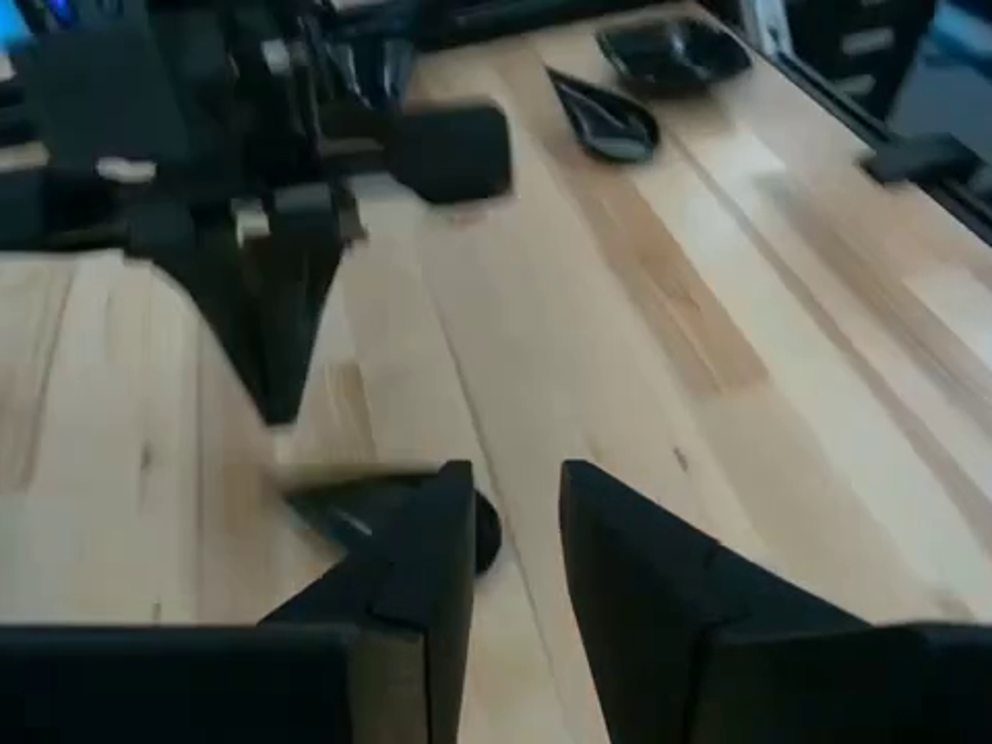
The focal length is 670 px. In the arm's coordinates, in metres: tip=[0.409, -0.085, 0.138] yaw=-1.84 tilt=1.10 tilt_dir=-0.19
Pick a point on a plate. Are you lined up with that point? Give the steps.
Plate: pixel (335, 511)
Spot straight below the gripper: (562, 739)
Offset right in the image ≈ -0.083 m
Offset up in the image ≈ 0.086 m
Image right, in the arm's axes = (cos(yaw), sin(yaw)) = (cos(-1.84), sin(-1.84)) = (-0.266, -0.964)
Image up, in the arm's axes = (-sin(yaw), cos(yaw)) = (0.964, -0.266)
Move = offset right · image right + offset up · image up = -0.083 · (-0.266, -0.964) + 0.086 · (0.964, -0.266) = (0.105, 0.057) m
New position = tip + move = (0.409, -0.085) + (0.105, 0.057) = (0.514, -0.028) m
Distance to move = √(0.105² + 0.057²) = 0.119 m
Lined up (within 0.02 m)? 0.119 ≥ 0.02, so no
